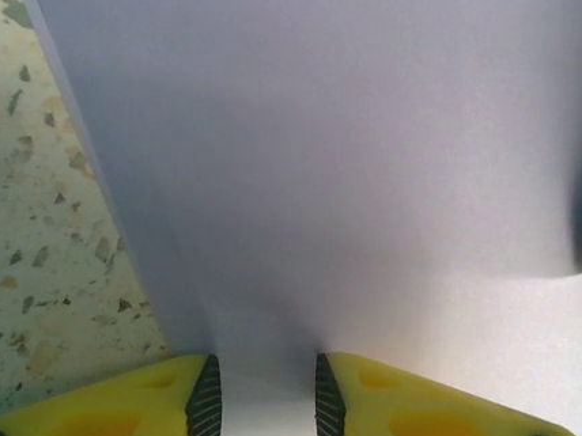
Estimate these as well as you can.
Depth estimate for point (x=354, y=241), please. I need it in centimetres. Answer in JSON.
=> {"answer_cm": 10.8}
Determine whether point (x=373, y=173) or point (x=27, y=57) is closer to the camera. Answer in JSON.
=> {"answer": "point (x=27, y=57)"}
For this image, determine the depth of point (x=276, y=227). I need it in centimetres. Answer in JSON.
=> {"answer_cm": 9.7}
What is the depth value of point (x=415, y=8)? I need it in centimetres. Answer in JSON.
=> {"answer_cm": 10.6}
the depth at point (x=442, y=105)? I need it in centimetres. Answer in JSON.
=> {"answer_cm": 11.4}
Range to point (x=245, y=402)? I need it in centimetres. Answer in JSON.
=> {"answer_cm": 10.0}
